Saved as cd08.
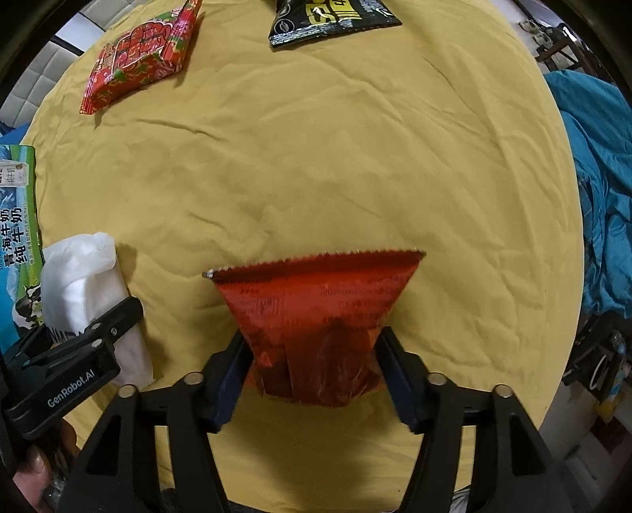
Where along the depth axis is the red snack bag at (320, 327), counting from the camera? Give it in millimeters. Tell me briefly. Estimated at 78 mm.
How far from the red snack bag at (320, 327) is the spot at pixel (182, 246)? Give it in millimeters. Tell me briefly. Around 98 mm, point to point.
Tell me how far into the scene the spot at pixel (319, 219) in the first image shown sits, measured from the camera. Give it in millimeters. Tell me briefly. The depth is 115 mm.
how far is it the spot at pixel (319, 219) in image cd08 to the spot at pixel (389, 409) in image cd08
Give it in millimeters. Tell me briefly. The distance is about 122 mm.
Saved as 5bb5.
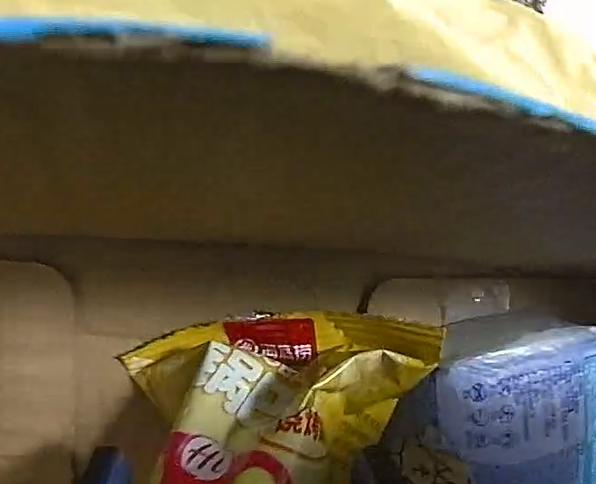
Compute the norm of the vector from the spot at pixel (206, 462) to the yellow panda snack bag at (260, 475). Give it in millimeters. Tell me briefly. Looks like 12 mm.
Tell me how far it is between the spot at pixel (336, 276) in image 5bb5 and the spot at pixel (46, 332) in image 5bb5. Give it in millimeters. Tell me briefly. Estimated: 84 mm.
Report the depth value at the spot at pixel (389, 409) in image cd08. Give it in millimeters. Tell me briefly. The depth is 130 mm.
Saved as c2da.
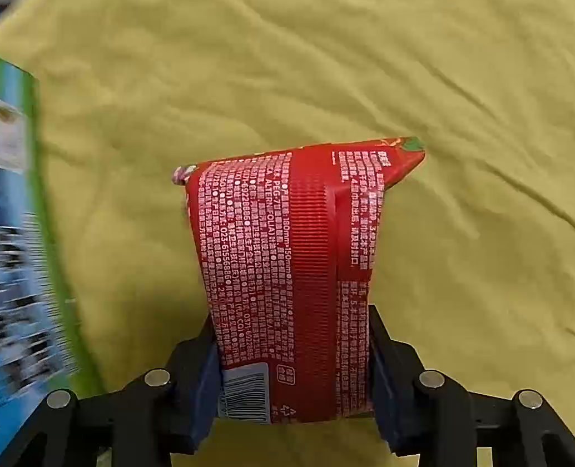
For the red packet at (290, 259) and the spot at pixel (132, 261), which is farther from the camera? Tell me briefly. the spot at pixel (132, 261)
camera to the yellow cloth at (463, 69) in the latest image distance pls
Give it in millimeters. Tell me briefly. 116 mm, roughly.
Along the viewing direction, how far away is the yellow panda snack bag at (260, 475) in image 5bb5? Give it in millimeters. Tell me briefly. About 105 mm from the camera.
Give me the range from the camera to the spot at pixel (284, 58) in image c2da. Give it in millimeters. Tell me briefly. I'd estimate 120 mm.
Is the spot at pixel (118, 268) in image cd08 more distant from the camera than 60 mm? yep
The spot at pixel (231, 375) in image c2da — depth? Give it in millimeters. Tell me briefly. I'd say 97 mm.
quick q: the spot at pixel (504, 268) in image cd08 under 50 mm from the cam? nope
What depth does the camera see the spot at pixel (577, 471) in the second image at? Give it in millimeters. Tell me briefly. Roughly 128 mm.
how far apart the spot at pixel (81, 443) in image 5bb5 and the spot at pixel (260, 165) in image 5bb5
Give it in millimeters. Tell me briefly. Looks like 102 mm.
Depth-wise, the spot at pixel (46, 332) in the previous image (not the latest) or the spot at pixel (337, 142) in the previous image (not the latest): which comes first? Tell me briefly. The spot at pixel (337, 142) in the previous image (not the latest) is the nearer one.
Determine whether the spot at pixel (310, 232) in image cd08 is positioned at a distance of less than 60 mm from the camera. nope
